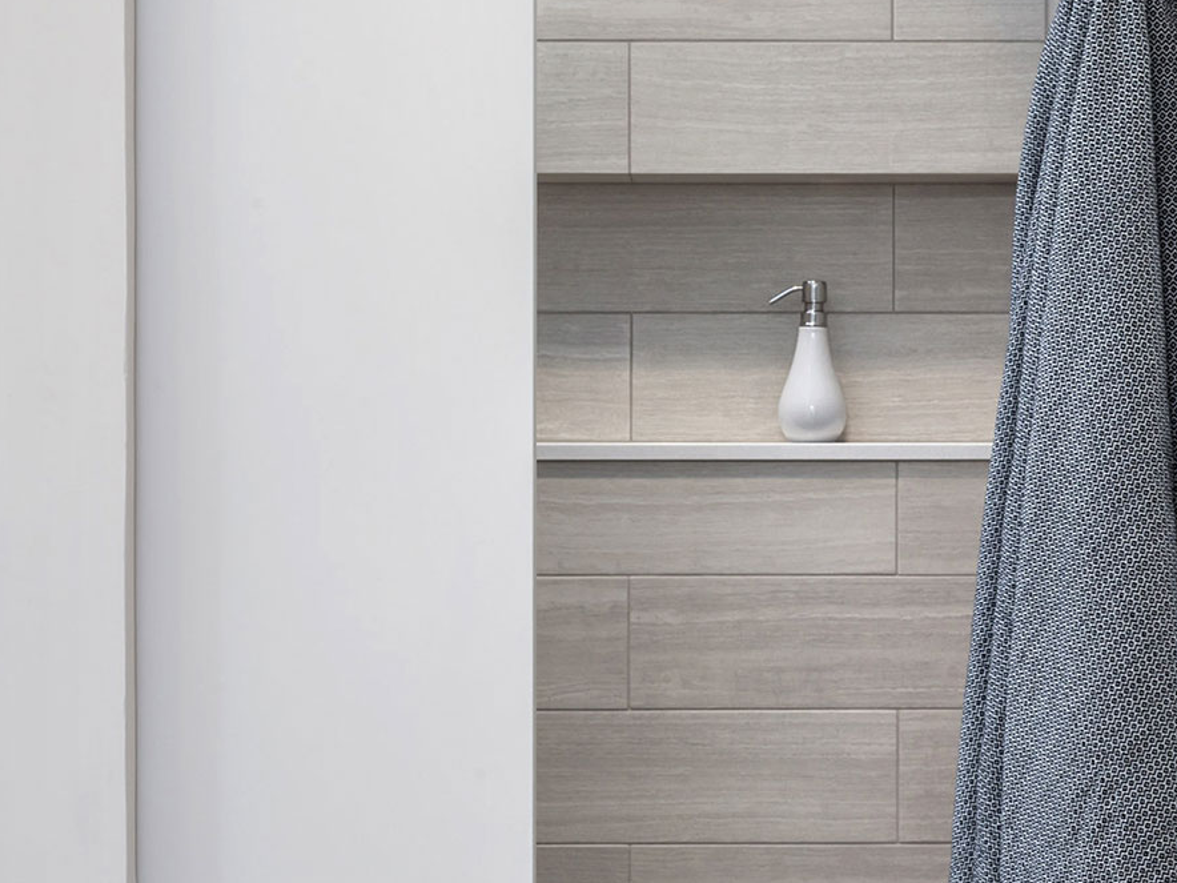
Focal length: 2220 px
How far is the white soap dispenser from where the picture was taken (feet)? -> The camera is 7.5 feet from the white soap dispenser.
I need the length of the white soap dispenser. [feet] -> I'd guess 0.5 feet.
